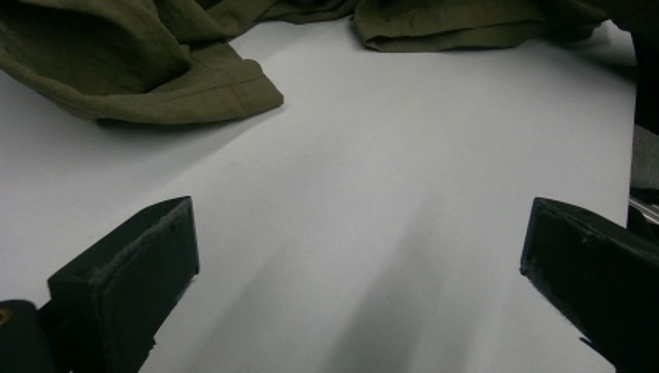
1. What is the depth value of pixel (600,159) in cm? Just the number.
20.8
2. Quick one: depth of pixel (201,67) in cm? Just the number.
18.6
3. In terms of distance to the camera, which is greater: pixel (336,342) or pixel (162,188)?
pixel (162,188)
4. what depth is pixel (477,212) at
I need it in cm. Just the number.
16.6
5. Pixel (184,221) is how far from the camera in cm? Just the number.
7.3
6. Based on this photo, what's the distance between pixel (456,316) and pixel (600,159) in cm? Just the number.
15.6
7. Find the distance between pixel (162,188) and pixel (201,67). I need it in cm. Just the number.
8.1
